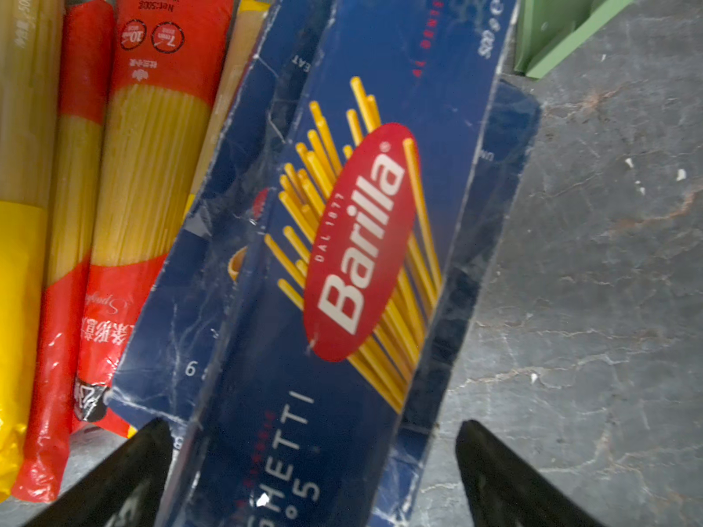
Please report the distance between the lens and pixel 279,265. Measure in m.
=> 0.092 meters
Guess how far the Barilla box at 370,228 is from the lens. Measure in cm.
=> 9.9 centimeters
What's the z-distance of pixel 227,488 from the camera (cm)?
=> 8.1 centimeters
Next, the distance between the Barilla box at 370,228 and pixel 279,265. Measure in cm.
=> 3.2 centimeters
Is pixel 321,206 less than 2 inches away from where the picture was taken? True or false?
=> false
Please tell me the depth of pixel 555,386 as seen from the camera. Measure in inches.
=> 10.0 inches
